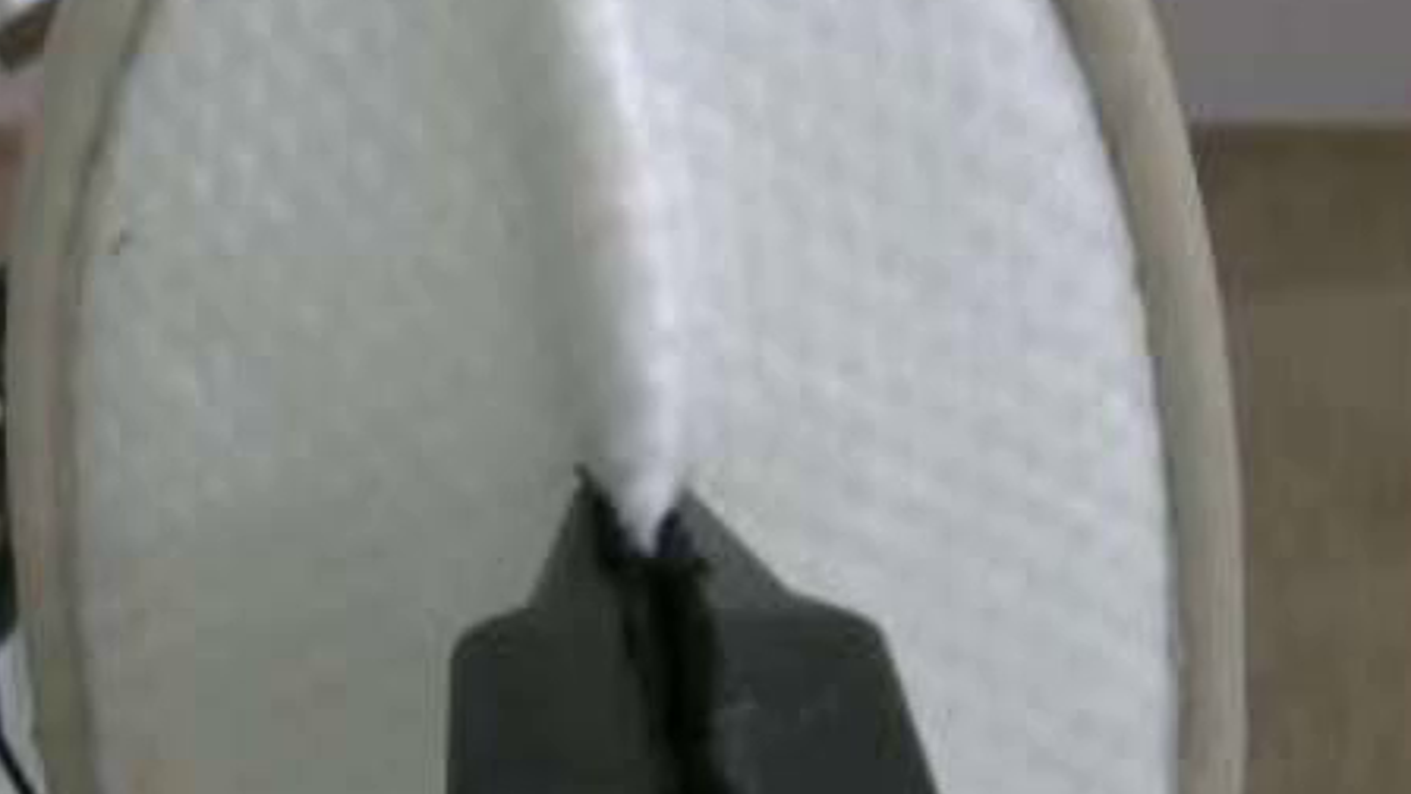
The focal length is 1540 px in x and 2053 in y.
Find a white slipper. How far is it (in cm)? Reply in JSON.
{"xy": [609, 42], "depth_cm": 12.8}
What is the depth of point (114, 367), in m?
0.149
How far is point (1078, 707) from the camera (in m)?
0.149
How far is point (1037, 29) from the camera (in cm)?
13.7
